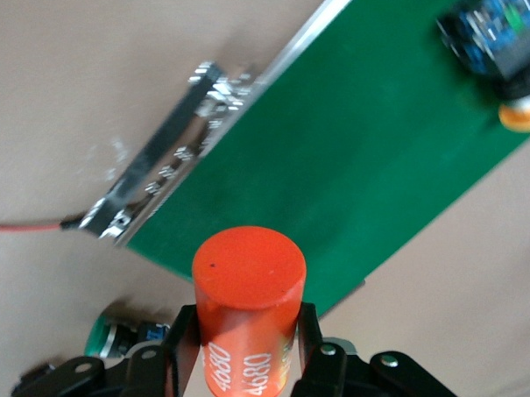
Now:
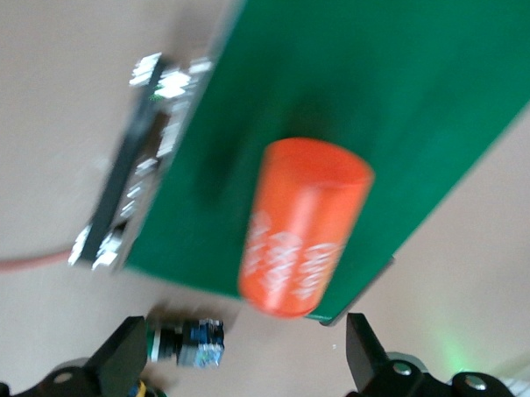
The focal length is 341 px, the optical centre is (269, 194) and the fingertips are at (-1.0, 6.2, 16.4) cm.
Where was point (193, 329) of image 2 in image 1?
[150, 330]
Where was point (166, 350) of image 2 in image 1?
[119, 349]
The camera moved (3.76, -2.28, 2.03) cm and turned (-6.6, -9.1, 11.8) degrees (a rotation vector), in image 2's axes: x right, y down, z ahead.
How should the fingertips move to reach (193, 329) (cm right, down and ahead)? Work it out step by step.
Match in image 1: (150, 330)
Lens distortion: small
Corrected for the turn = (150, 330) rotated by (6.6, 9.1, -11.8) degrees = (235, 297)
Parallax in x = 235 − 193 = 42 px
Pixels from centre = 235 − 269 = -34 px
Depth = (focal length × move right − pixels from centre × move ahead) / parallax = (341 × 3.76 − (-34) × 2.03) / 42 = (1282.16 − (-69.02)) / 42 = 1351.18 / 42 = 32.2 cm
Right of the camera ≈ -7.3 cm
Down from the camera ≈ 12.9 cm
Offset = (right, down, depth) − fingertips = (-7.3, 12.9, 32.2) − (-1.0, 6.2, 16.4) = (-6.3, 6.7, 15.8) cm
Between the fingers? no
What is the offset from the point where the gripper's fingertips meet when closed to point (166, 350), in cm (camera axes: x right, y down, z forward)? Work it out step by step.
Match in image 1: (119, 349)
Lens distortion: small
Corrected for the turn = (119, 349) rotated by (6.6, 9.1, -11.8) degrees = (212, 317)
Parallax in x = 212 − 166 = 46 px
Pixels from centre = 212 − 269 = -57 px
Depth = (focal length × move right − pixels from centre × move ahead) / parallax = (341 × 3.76 − (-57) × 2.03) / 46 = (1282.16 − (-115.71)) / 46 = 1397.87 / 46 = 30.4 cm
Right of the camera ≈ -9.3 cm
Down from the camera ≈ 14.1 cm
Offset = (right, down, depth) − fingertips = (-9.3, 14.1, 30.4) − (-1.0, 6.2, 16.4) = (-8.3, 7.9, 14.0) cm
Between the fingers? no
